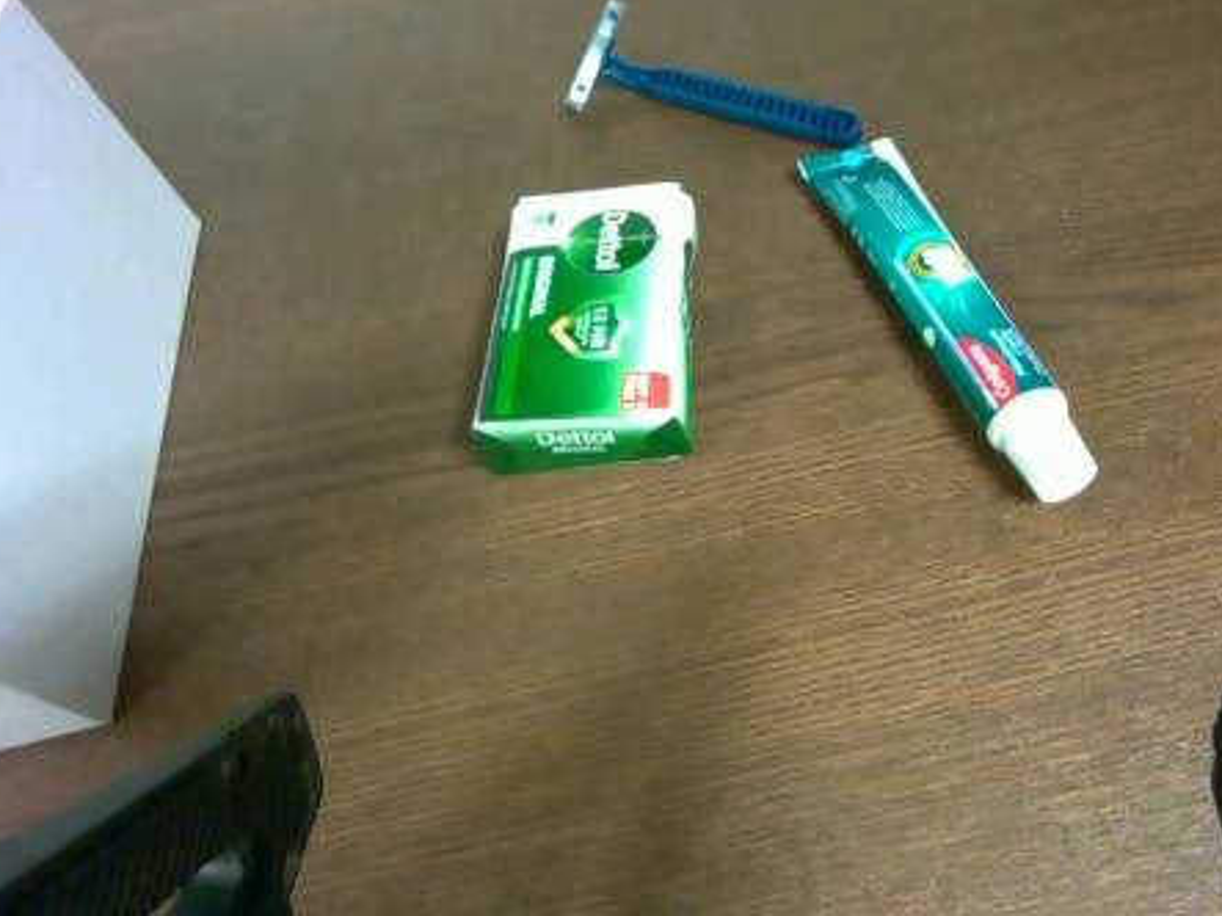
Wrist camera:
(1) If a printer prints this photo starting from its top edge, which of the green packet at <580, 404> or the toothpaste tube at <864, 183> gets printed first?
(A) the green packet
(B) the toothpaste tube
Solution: (B) the toothpaste tube
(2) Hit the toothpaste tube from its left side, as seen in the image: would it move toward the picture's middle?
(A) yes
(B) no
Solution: (B) no
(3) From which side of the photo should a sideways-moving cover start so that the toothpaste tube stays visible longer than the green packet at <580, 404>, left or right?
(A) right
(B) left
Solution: (B) left
